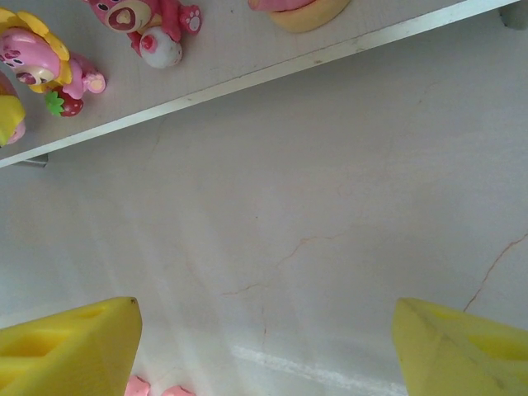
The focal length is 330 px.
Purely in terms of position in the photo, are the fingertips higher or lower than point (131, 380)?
higher
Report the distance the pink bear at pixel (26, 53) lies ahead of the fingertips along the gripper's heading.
0.142 metres
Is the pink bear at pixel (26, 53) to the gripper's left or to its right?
left
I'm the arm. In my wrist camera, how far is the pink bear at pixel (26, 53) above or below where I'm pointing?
up 0.063 metres
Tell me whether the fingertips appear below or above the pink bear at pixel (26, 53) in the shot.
below
